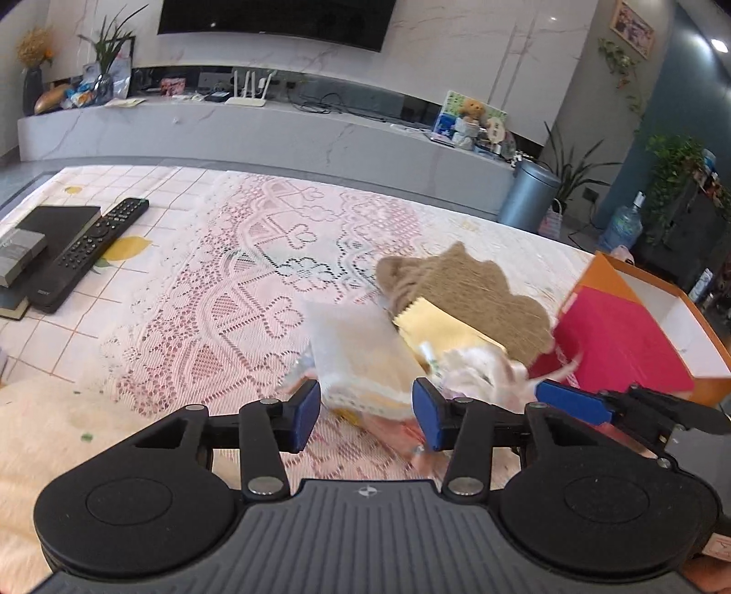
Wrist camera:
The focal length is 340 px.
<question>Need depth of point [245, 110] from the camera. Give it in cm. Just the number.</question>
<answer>133</answer>
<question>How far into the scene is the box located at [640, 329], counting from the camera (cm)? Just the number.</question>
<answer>23</answer>
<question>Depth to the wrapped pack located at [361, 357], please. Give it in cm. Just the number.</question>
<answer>23</answer>
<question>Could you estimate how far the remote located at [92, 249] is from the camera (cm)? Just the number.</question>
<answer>27</answer>
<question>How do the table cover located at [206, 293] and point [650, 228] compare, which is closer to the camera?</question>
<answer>table cover located at [206, 293]</answer>
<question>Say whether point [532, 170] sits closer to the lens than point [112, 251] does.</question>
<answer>No</answer>
